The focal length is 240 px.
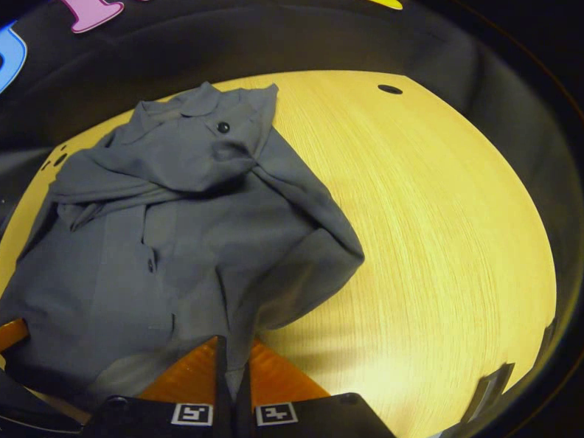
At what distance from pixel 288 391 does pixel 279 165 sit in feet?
0.796

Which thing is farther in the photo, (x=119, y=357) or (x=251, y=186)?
(x=251, y=186)

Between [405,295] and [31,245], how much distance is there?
526 millimetres

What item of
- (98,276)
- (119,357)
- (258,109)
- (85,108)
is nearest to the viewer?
(119,357)

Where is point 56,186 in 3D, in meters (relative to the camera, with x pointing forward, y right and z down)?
(0.230, -0.357, -0.074)

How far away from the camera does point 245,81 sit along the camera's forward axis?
0.462 metres

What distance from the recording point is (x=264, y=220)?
0.225 meters

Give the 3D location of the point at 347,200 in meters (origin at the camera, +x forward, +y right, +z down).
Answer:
(0.244, 0.059, -0.023)

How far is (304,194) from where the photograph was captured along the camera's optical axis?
0.234 m

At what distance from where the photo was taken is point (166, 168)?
22.2cm

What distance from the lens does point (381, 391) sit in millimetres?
131

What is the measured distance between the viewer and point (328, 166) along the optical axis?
0.902ft

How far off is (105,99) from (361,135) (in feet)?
1.983

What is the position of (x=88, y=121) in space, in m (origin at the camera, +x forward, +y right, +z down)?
(0.445, -0.556, -0.359)

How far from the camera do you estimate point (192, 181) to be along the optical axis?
0.212 metres

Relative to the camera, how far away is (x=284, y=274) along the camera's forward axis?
0.616ft

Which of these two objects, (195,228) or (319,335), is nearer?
(319,335)

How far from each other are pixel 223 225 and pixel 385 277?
0.163 metres

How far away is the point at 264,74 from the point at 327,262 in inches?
20.76

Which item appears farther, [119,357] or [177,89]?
[177,89]

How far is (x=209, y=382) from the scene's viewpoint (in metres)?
0.075

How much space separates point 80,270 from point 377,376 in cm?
34.7

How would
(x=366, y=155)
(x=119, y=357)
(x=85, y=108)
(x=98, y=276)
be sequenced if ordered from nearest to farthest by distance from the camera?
(x=119, y=357) → (x=98, y=276) → (x=366, y=155) → (x=85, y=108)
